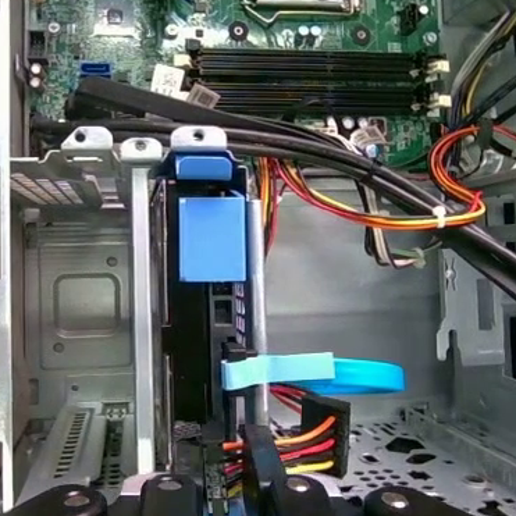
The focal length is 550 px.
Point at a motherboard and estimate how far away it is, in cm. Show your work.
Position in the image: (284, 4)
Edges: (27, 27), (438, 27)
Size in the image = 438 - 27 = 411 px
Physical size ≈ 24.8 cm
Depth = focal length · physical size / size in the image = 550 · 24.8 / 411 = 33.2 cm
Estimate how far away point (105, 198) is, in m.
0.281
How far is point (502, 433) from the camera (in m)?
0.290
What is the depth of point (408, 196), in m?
0.256
